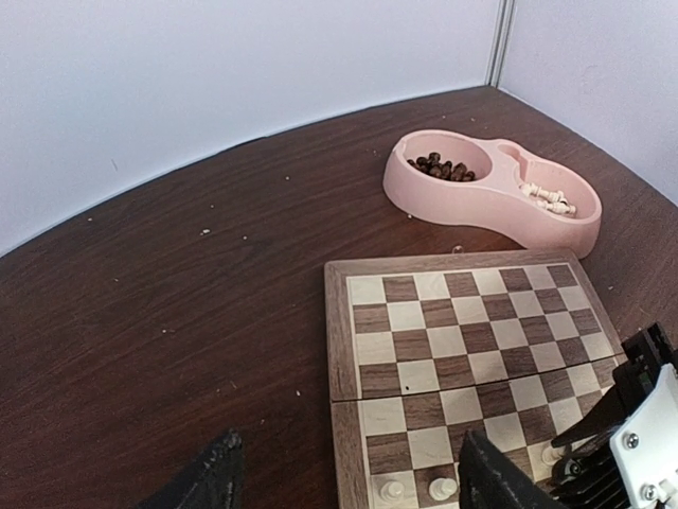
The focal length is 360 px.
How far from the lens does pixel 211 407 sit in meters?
0.274

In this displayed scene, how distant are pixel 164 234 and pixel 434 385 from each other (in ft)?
1.187

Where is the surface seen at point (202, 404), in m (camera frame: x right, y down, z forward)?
(-0.126, 0.120, 0.276)

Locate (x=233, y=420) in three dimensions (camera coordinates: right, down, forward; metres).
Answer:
(-0.096, 0.129, 0.268)

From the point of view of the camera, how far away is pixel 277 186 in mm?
472

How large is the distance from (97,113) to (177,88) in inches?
5.05

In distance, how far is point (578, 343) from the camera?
0.934 ft

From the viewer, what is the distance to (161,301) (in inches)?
13.60

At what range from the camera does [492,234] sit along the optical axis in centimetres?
41.4

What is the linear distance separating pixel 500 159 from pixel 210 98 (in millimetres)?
444

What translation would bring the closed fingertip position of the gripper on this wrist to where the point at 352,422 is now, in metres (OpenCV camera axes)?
(0.002, 0.063, 0.154)

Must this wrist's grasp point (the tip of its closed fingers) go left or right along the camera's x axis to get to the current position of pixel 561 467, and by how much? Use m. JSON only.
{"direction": "right", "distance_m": 0.088}

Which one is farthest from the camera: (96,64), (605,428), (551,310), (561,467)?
(96,64)

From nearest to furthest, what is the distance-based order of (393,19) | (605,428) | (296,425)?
(605,428) → (296,425) → (393,19)

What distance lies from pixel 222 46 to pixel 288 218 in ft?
0.989

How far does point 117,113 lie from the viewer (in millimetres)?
421

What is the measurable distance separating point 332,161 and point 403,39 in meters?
0.333

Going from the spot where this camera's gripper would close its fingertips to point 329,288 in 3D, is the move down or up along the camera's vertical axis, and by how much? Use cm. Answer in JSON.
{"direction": "up", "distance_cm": 3.1}

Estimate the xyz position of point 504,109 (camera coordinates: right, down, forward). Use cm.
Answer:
(33.8, -33.7, 67.4)

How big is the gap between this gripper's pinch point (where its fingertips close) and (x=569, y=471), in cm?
9.6

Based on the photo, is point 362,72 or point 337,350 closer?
point 337,350

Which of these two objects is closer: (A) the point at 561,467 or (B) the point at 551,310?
(A) the point at 561,467

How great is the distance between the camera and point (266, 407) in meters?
0.278

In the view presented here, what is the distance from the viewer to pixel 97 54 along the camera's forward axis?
13.76 inches

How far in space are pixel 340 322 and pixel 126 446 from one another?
8.86 inches

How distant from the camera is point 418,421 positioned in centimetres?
24.6

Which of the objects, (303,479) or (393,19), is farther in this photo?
(393,19)
